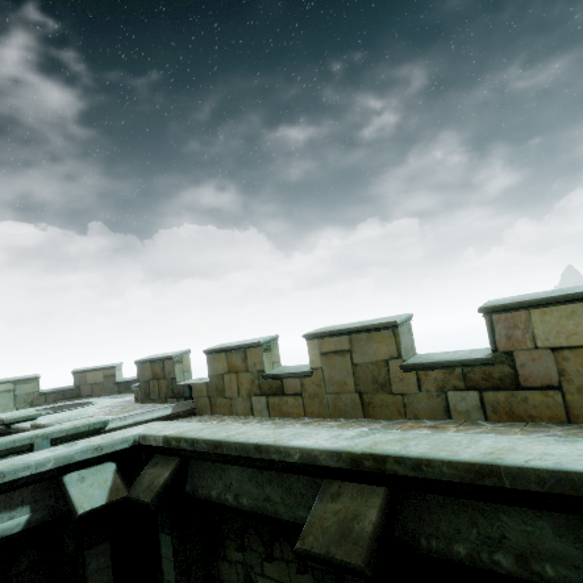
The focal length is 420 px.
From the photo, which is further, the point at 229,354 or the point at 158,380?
the point at 158,380

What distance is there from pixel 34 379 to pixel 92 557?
56.4ft

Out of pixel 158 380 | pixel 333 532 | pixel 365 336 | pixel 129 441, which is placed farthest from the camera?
pixel 158 380

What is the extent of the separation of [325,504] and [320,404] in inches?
203

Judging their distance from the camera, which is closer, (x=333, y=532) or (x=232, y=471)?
(x=333, y=532)

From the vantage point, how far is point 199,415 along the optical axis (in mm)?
11996

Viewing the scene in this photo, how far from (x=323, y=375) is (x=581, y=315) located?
4.78 meters

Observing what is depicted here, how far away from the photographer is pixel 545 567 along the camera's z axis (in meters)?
2.98

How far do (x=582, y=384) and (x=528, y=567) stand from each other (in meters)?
3.82

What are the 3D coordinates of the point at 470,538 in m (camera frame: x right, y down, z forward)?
(1.40, 1.94, 3.35)

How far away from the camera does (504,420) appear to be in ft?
21.8

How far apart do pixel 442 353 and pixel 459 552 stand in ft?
15.4

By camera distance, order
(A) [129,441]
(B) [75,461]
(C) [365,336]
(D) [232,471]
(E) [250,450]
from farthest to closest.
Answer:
(C) [365,336] → (A) [129,441] → (B) [75,461] → (D) [232,471] → (E) [250,450]

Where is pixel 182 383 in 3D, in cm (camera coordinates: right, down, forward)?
(-329, 279, 1260)

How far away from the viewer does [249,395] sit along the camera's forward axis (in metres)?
10.6

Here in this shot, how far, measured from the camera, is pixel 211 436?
18.2 feet

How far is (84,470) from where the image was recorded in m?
5.96

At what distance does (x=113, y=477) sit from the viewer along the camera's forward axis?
603cm

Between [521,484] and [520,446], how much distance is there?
0.50 meters

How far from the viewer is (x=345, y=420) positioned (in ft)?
27.7

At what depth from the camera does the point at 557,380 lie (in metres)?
6.17

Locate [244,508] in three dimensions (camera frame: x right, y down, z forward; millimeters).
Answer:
(-575, 2618, 5076)

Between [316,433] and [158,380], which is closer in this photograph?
[316,433]
